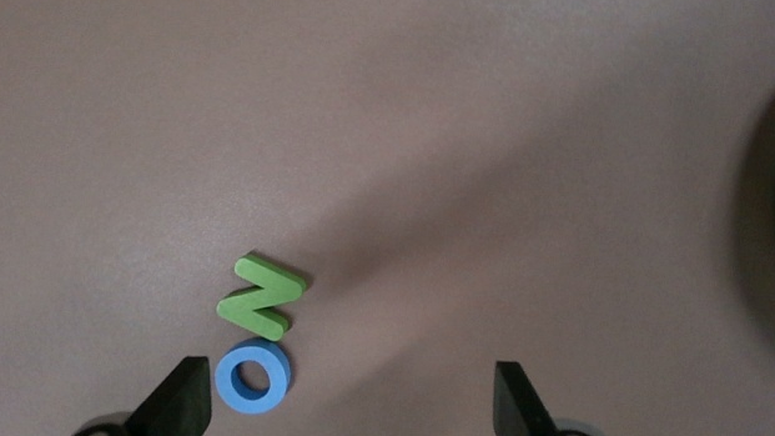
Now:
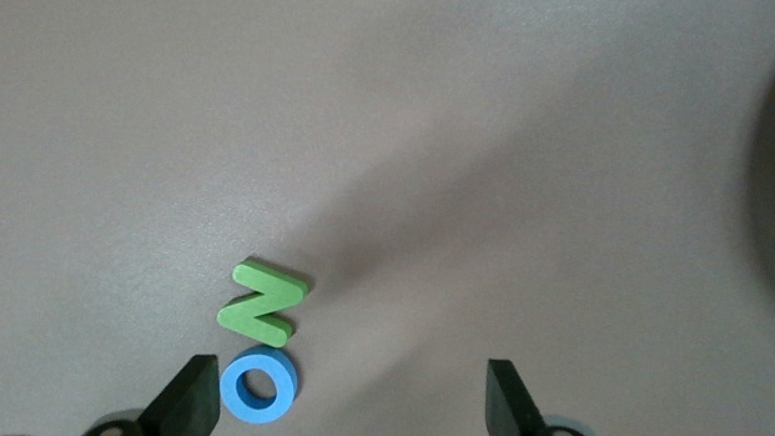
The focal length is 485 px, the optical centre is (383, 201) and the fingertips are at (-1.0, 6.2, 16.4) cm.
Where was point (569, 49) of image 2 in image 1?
[572, 70]
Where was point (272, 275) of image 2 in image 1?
[273, 270]
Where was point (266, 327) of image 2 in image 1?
[263, 321]
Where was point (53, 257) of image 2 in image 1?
[58, 241]
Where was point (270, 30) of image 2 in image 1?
[285, 34]
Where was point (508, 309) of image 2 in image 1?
[502, 314]
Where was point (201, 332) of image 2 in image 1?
[200, 322]
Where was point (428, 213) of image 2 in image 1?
[428, 219]
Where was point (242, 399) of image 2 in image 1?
[236, 389]
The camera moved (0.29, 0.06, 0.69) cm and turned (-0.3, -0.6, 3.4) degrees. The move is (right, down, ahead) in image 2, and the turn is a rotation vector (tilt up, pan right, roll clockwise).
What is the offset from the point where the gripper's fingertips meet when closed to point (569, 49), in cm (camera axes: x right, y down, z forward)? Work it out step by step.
Same point in image 1: (572, 70)
Lens distortion: small
With the camera's turn undone = (572, 70) rotated by (0.3, 0.6, -3.4) degrees = (570, 56)
Parallax in y = 56 - 49 = 7 px, too small to triangulate
Depth ≈ 19.5 cm
Right of the camera = (x - centre x) × depth / focal length = (569 - 383) × 19.5 / 485 = 7.5 cm
Down from the camera = (y - centre y) × depth / focal length = (49 - 201) × 19.5 / 485 = -6.1 cm
From the fingertips = (right, down, depth) - fingertips = (7.5, -6.1, 19.5) - (-1.0, 6.2, 16.4) = (8.5, -12.3, 3.1) cm
Would closing now pinch that exact spot? no
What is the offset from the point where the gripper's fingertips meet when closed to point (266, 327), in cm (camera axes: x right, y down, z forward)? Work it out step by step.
Same point in image 1: (263, 321)
Lens distortion: small
With the camera's turn undone = (263, 321) rotated by (0.3, 0.6, -3.4) degrees = (276, 325)
Parallax in x = 276 - 266 = 10 px
Pixels from centre = 276 - 383 = -107 px
Depth = (focal length × move right - pixels from centre × move ahead) / parallax = (485 × 0.29 - (-107) × 0.69) / 10 = (140.65 - (-73.83)) / 10 = 214.48 / 10 = 21.4 cm
Right of the camera = (x - centre x) × depth / focal length = (266 - 383) × 21.4 / 485 = -5.2 cm
Down from the camera = (y - centre y) × depth / focal length = (327 - 201) × 21.4 / 485 = 5.6 cm
From the fingertips = (right, down, depth) - fingertips = (-5.2, 5.6, 21.4) - (-1.0, 6.2, 16.4) = (-4.2, -0.6, 5.0) cm
Would closing now pinch that exact spot? no
